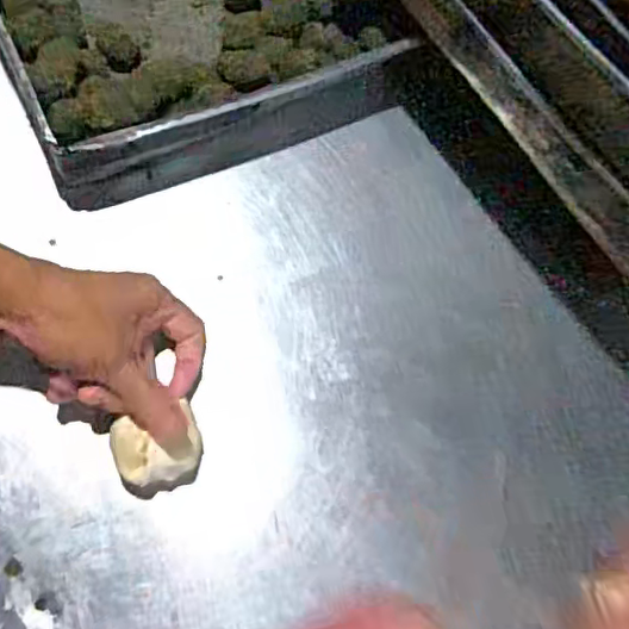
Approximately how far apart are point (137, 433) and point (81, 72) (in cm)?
24.2

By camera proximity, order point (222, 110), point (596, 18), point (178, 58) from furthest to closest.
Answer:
point (178, 58) > point (222, 110) > point (596, 18)

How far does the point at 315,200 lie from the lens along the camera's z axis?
51.8 centimetres

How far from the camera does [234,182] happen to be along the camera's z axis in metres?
0.503

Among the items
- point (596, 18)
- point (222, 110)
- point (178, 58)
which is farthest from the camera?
point (178, 58)

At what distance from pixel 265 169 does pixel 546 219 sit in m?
0.198

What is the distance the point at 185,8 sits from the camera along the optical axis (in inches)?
20.79

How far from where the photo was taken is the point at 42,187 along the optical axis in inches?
18.88

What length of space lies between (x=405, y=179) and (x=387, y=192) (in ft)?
0.057

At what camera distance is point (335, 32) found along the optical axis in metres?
0.516

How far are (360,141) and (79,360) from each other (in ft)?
0.881

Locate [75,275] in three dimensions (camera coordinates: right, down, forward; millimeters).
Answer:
(-137, -22, 393)

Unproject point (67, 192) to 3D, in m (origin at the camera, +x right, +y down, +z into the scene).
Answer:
(-0.175, -0.086, 0.477)

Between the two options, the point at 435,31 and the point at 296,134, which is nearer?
the point at 435,31

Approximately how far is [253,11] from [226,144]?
113 millimetres

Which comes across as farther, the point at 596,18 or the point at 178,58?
the point at 178,58

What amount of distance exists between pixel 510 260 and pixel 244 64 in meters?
0.232

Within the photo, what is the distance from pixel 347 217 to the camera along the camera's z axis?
52.3 centimetres

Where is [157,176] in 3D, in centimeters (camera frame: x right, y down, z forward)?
(-11.5, -10.1, 50.1)

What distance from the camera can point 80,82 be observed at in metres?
0.450

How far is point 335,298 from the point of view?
507mm

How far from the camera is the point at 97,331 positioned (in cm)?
37.6

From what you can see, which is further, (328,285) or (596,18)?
(328,285)
